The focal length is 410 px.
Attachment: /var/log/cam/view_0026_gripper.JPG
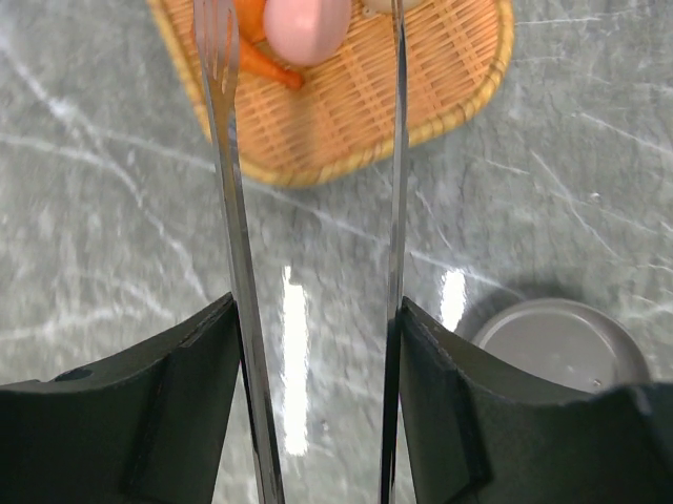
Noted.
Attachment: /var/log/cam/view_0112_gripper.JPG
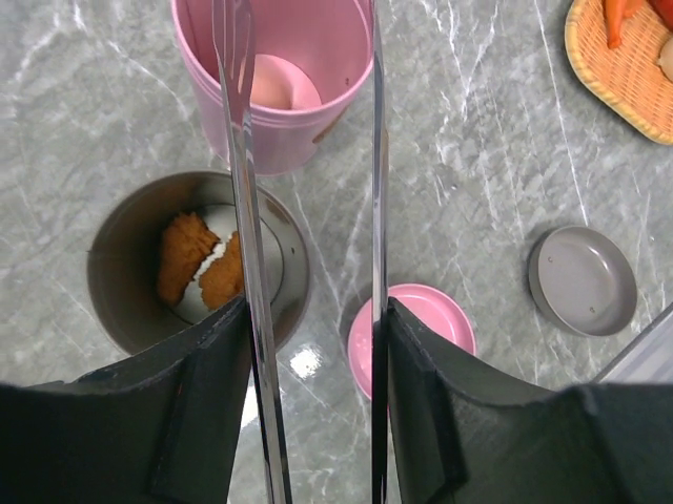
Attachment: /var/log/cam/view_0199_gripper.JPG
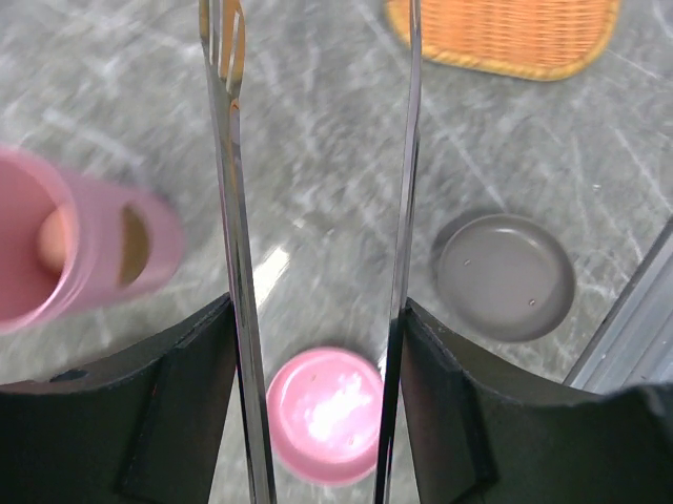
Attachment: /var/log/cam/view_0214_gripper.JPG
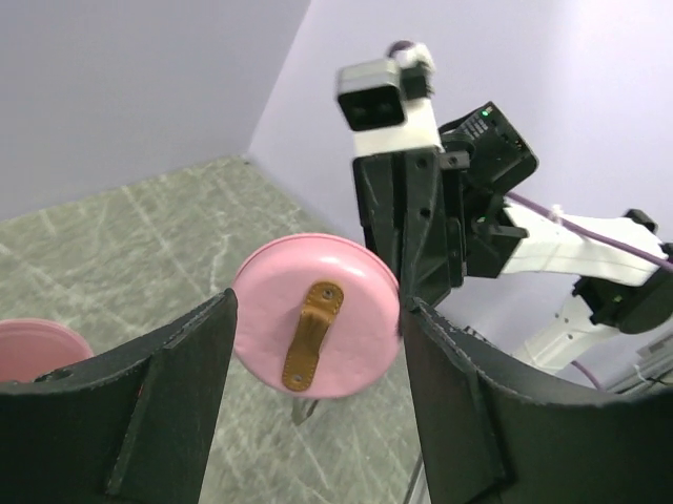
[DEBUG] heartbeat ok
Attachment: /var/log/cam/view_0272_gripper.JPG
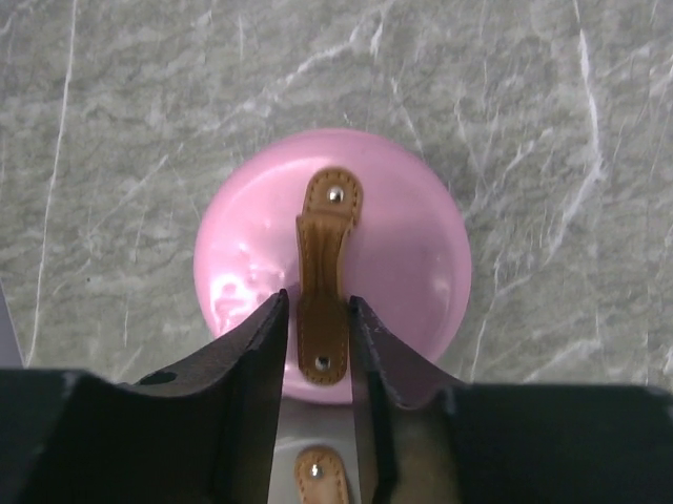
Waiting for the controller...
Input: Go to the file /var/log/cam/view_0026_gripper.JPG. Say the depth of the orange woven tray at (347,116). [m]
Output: approx. 0.258 m
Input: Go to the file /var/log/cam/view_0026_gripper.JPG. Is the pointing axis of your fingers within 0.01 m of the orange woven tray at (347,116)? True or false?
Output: false
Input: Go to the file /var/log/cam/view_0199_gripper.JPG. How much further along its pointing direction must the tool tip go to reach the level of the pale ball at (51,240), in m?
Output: approx. 0.131 m
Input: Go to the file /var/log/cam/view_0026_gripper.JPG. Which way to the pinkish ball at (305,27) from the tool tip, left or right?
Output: left
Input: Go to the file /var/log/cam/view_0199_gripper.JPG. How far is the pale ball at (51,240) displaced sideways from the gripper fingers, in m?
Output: left by 0.221 m
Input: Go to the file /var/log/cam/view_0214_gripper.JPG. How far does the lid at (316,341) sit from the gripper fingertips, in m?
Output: approx. 0.079 m
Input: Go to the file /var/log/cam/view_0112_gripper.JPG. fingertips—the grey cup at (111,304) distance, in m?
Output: approx. 0.113 m
